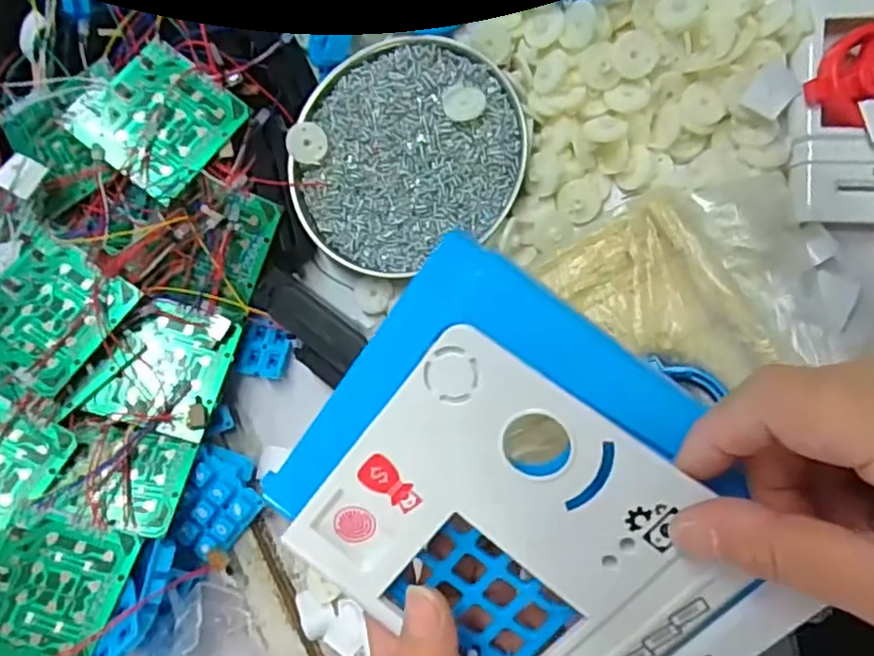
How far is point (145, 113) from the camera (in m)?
0.362
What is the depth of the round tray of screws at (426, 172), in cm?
37.5
